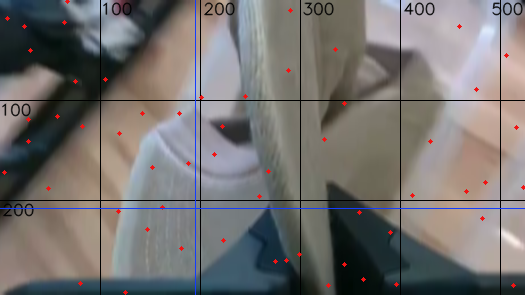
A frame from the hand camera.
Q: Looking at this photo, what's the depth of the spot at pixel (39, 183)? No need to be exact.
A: Depth: 21 in.
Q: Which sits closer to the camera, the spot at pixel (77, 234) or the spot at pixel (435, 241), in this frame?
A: The closer one is the spot at pixel (435, 241).
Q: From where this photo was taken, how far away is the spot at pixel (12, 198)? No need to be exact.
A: I'd estimate 22 in.
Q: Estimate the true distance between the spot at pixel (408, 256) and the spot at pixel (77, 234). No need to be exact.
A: I'd say 20 in.
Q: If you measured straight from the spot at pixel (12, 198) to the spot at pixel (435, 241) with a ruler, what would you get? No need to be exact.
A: About 22 in, straight-line.
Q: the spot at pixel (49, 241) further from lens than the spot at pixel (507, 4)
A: yes
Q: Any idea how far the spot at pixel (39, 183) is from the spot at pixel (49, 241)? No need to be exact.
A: Around 3 in, point to point.
